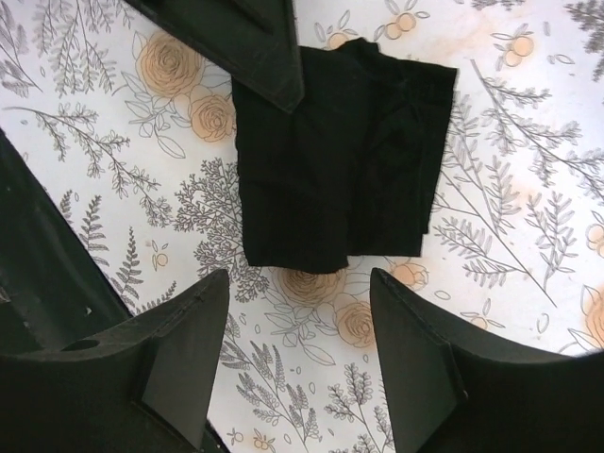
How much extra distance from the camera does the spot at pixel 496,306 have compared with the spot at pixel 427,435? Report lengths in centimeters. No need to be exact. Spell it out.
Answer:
twelve centimetres
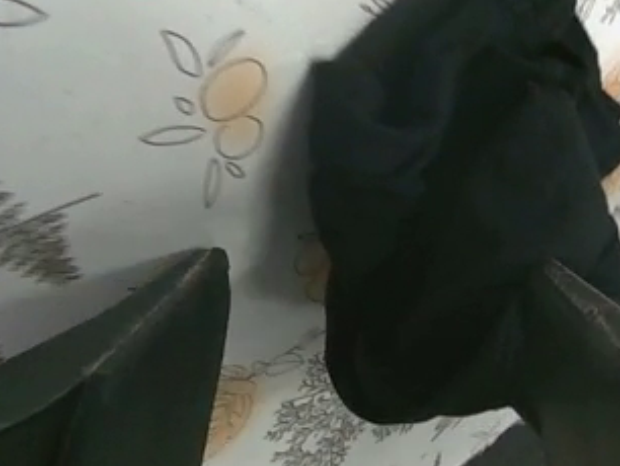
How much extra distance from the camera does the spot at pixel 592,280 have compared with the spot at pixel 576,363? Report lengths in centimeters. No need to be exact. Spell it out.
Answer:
four centimetres
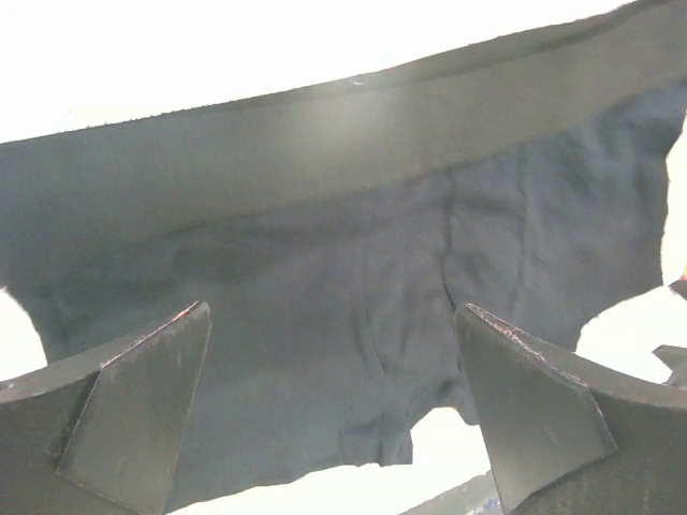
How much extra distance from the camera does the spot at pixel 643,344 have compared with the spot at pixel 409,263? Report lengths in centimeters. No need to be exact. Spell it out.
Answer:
fifteen centimetres
